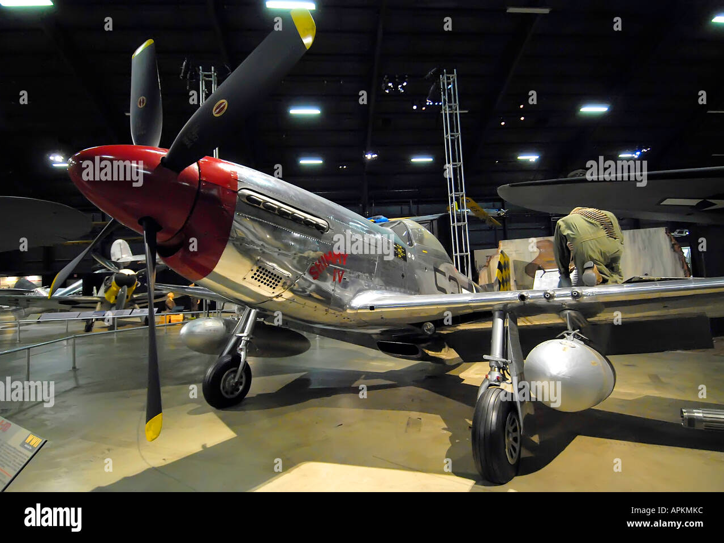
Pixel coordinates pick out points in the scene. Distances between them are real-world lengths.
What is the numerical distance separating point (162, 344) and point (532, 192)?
821 cm

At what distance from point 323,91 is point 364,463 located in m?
12.6

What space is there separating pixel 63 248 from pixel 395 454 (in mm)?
23841

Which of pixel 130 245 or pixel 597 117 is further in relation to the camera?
pixel 130 245

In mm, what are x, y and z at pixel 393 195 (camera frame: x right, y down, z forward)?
(1629, -3895, 18728)

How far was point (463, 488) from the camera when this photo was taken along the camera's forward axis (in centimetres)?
199

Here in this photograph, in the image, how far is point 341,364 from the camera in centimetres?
586

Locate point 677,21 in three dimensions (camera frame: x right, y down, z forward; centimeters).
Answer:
(915, -724, 1047)

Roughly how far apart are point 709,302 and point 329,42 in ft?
37.8

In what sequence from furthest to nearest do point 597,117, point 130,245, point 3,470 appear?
point 130,245 > point 597,117 > point 3,470

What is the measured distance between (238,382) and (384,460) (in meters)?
1.86

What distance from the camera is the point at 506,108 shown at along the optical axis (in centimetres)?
1298

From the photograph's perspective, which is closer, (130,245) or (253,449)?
(253,449)

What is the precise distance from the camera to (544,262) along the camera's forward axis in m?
12.1

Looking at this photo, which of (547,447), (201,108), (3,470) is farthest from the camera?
(547,447)

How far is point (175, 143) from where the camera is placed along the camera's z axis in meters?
2.09

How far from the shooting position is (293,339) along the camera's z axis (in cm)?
416

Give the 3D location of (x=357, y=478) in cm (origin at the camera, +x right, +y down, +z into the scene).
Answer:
(-2, 121, 211)

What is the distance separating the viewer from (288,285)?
2725mm

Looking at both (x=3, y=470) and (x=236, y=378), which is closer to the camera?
(x=3, y=470)

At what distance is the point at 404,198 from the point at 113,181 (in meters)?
17.7

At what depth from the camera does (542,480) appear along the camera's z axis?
2080 millimetres

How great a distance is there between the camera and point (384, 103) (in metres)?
13.0
